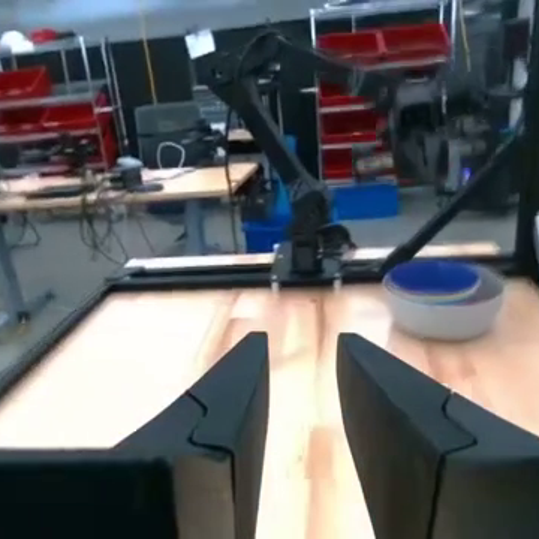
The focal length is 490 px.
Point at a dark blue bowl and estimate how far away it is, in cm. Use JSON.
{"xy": [433, 279], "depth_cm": 70.5}
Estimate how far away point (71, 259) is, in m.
4.155
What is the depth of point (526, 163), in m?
0.746
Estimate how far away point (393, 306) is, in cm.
68.2
